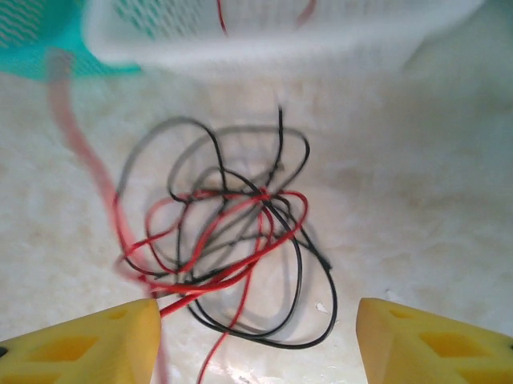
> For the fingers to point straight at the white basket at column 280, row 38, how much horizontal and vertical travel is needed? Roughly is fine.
1 cm right and 8 cm up
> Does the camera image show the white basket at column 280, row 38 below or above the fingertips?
above
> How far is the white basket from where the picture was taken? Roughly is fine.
17 cm
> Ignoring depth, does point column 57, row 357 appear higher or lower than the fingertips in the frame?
lower
